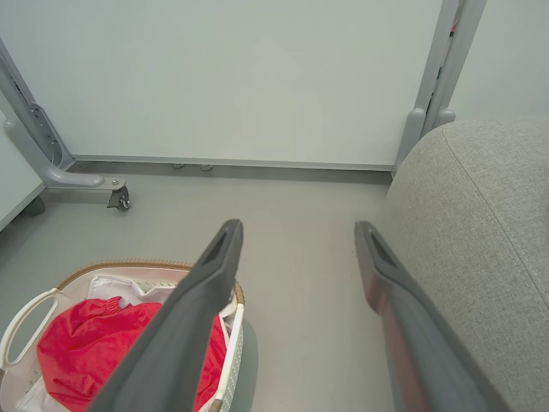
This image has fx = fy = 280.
What's the additional depth of the point at (280, 116) compared with the point at (545, 187)? (Unit: meters) Answer: 0.44
Between the point at (416, 233) and the point at (68, 34), what's closest to the camera? Answer: point at (416, 233)
Determine the distance from the point at (48, 111) to the point at (545, 187). (Unit: meters) Answer: 1.02
Any idea how far the point at (68, 34) is from the point at (280, 116)? (Unit: meters) Answer: 0.49
Give me the range from the camera to the point at (48, 111). (Unit: meters) Answer: 0.75
Give me the range from the camera to the point at (185, 112). (Unit: meters) Answer: 0.71
